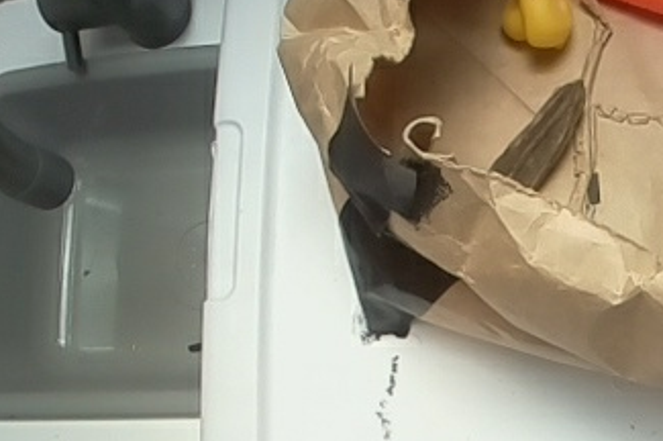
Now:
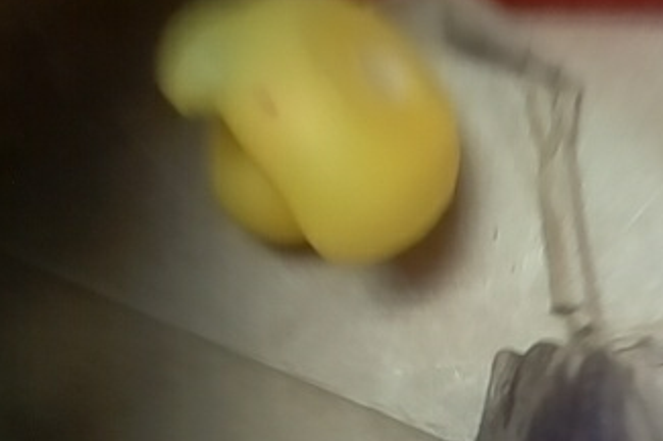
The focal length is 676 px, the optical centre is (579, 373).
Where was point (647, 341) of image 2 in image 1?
[599, 106]
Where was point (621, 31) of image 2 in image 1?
[631, 20]
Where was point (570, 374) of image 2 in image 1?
[573, 110]
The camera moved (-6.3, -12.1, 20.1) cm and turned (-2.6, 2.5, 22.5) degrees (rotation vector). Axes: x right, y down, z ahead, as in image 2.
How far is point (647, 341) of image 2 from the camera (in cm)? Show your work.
Same point in image 1: (599, 106)
Lens distortion: small
Without the rotation = (599, 106) rotated by (2.6, -2.5, -22.5) degrees = (458, 89)
Parallax in y = 89 - 341 = -252 px
Pixels from centre = 89 - 373 = -284 px
Depth = (focal length * move down - pixels from centre * move ahead) / parallax = (676 * (-12.1) - (-284) * 20.1) / (-252) = (-8179.6 - (-5708.4)) / (-252) = -2471.2 / (-252) = 9.8 cm
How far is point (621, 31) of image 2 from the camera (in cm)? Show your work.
Same point in image 1: (631, 20)
Lens distortion: small
Without the rotation = (631, 20) rotated by (2.6, -2.5, -22.5) degrees = (454, -7)
Parallax in x = 454 - 621 = -167 px
Pixels from centre = 454 - 579 = -125 px
Depth = (focal length * move right - pixels from centre * move ahead) / parallax = (676 * (-6.3) - (-125) * 20.1) / (-167) = (-4258.8 - (-2512.5)) / (-167) = -1746.3 / (-167) = 10.5 cm
